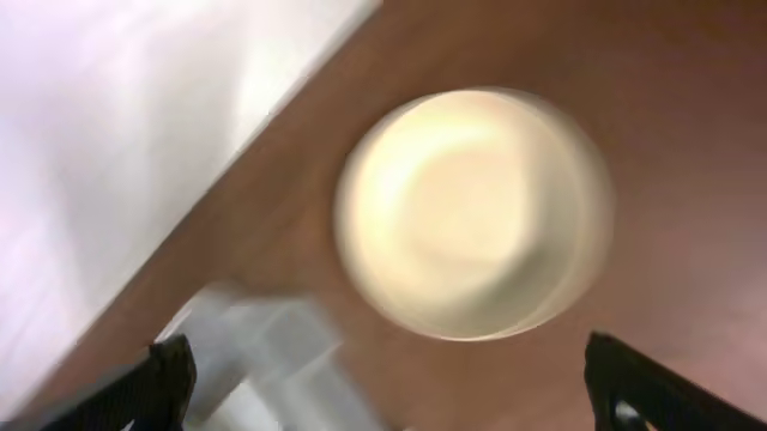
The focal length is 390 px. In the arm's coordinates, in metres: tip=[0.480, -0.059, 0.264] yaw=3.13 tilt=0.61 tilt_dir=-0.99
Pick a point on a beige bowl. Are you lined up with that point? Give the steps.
Beige bowl: pixel (475, 202)
Spot straight below the gripper: (491, 273)
Gap right in the picture: about -0.014 m
Gap up in the picture: about 0.063 m
Picture right, in the arm's axes = (cos(yaw), sin(yaw)) = (cos(3.13), sin(3.13)) = (-1.000, 0.012)
Picture up, in the arm's axes = (-sin(yaw), cos(yaw)) = (-0.012, -1.000)
Move = gap right * picture right + gap up * picture up = -0.014 * (-1.000, 0.012) + 0.063 * (-0.012, -1.000) = (0.013, -0.063) m
New position = tip + move = (0.480, -0.059) + (0.013, -0.063) = (0.493, -0.122) m
Distance to move = sqrt(0.013^2 + (-0.063)^2) = 0.064 m
Lined up (within 0.02 m)? 0.064 >= 0.02, so no
